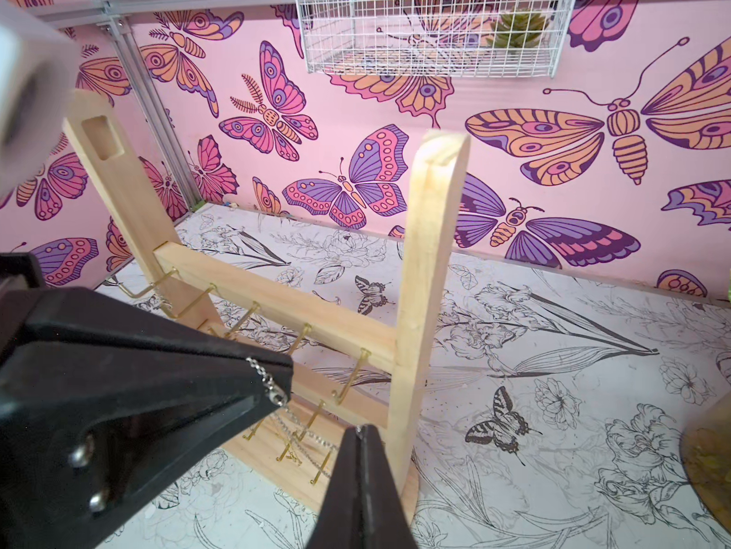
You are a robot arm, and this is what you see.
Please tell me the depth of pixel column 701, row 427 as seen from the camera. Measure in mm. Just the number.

363

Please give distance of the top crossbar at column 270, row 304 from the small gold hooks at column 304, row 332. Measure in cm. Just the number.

3.0

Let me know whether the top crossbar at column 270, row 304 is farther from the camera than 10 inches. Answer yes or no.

No.

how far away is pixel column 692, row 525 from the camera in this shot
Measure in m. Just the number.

0.321

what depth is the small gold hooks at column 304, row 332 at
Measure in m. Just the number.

0.189

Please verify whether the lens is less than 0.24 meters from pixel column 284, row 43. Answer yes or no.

No.

